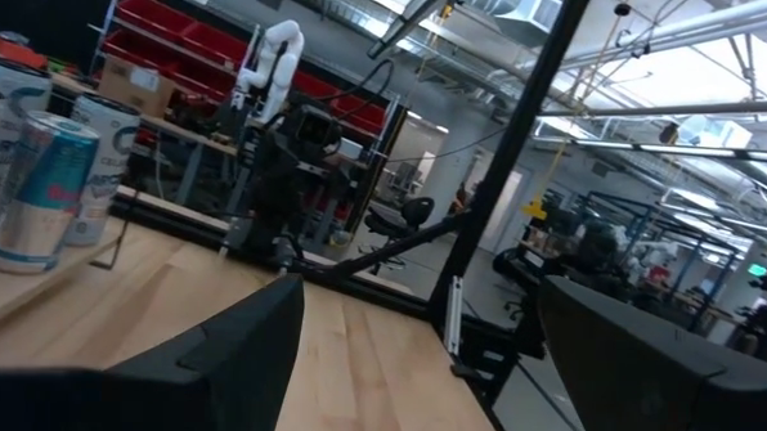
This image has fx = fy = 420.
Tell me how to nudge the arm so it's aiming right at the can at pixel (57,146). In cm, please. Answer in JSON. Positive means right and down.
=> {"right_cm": -28.4, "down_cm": -0.1}
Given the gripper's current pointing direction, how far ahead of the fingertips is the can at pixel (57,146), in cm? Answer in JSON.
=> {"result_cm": 24.0}
